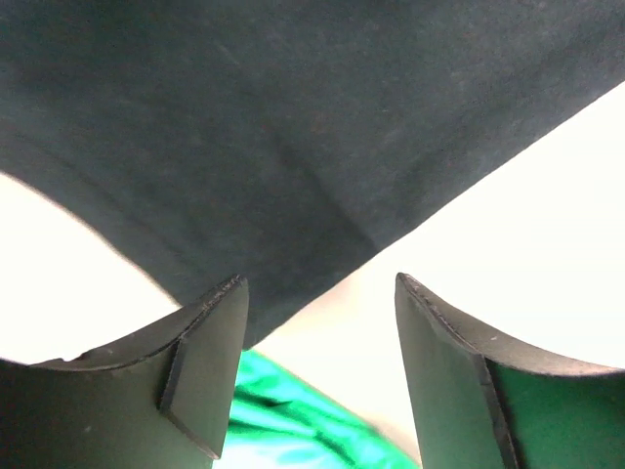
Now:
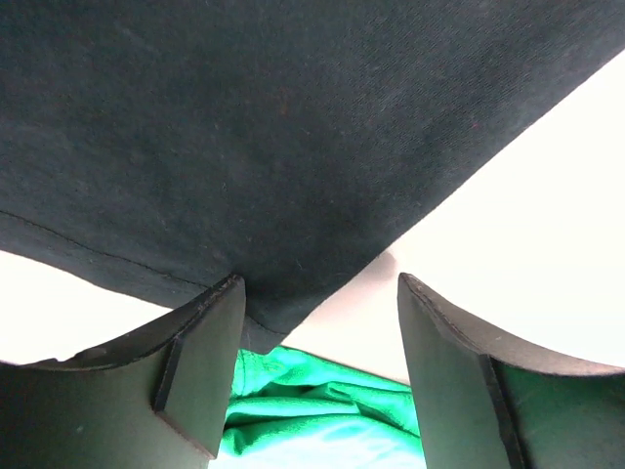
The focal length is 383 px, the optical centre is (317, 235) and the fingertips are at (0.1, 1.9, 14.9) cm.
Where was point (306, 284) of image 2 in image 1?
[295, 285]
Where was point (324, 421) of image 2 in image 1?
[282, 437]
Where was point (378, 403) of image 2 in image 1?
[335, 433]
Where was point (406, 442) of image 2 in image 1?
out of view
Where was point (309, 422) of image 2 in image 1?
[268, 434]
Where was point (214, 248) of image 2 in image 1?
[226, 236]
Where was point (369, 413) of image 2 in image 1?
[326, 441]
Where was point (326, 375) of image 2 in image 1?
[293, 392]
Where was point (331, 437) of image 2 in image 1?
[285, 459]
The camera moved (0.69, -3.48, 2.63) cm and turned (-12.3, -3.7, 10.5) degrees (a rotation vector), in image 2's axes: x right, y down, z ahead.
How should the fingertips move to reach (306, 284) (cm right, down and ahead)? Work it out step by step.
In image 1: (295, 285)
Lens distortion: small
With the camera's turn undone = (295, 285) rotated by (12.3, 3.7, -10.5) degrees = (322, 204)
Shift in y = 204 - 284 = -80 px
Pixels from centre = 204 - 235 = -31 px
Depth = (focal length · move down - pixels from centre · move ahead) / shift = (383 · (-3.48) - (-31) · 2.63) / (-80) = (-1332.84 - (-81.53)) / (-80) = -1251.31 / (-80) = 15.6 cm
Right of the camera = (x - centre x) · depth / focal length = (306 - 317) · 15.6 / 383 = -0.4 cm
Down from the camera = (y - centre y) · depth / focal length = (284 - 235) · 15.6 / 383 = 2.0 cm
From the fingertips = (right, down, depth) - fingertips = (-0.4, 2.0, 15.6) - (0.1, 1.9, 14.9) = (-0.5, 0.1, 0.7) cm
Between the fingers? yes
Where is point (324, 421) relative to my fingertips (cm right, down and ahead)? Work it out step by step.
In image 1: (282, 437)
Lens distortion: small
With the camera's turn undone = (282, 437) rotated by (12.3, 3.7, -10.5) degrees = (336, 342)
Shift in y = 342 - 421 = -79 px
Pixels from centre = 342 - 235 = 107 px
Depth = (focal length · move down - pixels from centre · move ahead) / shift = (383 · (-3.48) - 107 · 2.63) / (-79) = (-1332.84 - 281.41) / (-79) = -1614.25 / (-79) = 20.4 cm
Right of the camera = (x - centre x) · depth / focal length = (324 - 317) · 20.4 / 383 = 0.4 cm
Down from the camera = (y - centre y) · depth / focal length = (421 - 235) · 20.4 / 383 = 9.9 cm
From the fingertips = (right, down, depth) - fingertips = (0.4, 9.9, 20.4) - (0.1, 1.9, 14.9) = (0.3, 8.0, 5.5) cm
Between the fingers? no
